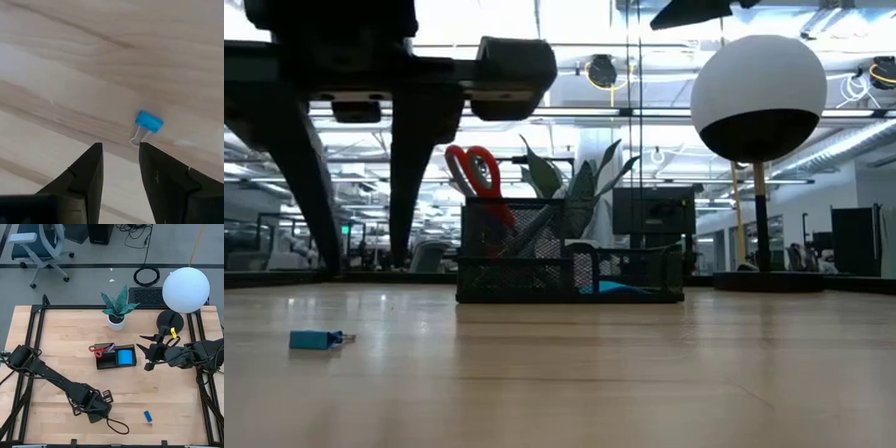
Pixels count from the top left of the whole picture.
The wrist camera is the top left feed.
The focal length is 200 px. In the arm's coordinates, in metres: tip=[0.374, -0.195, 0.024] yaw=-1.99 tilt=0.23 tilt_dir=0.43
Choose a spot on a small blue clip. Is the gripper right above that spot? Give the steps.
Small blue clip: at (149, 121)
Where the gripper would land: (122, 140)
Error right in the image ~ 0.016 m
Error up in the image ~ 0.013 m
Image right, in the arm's axes = (cos(yaw), sin(yaw)) = (cos(-1.99), sin(-1.99)) = (-0.407, -0.913)
Image up, in the arm's axes = (-sin(yaw), cos(yaw)) = (0.913, -0.407)
Move = error right * image right + error up * image up = 0.016 * (-0.407, -0.913) + 0.013 * (0.913, -0.407) = (0.005, -0.020) m
Goal = tip + move = (0.374, -0.195) + (0.005, -0.020) = (0.379, -0.215) m
Length of the move = sqrt(0.005**2 + (-0.020)**2) = 0.021 m
Lined up (within 0.02 m)? 0.021 >= 0.02, so no
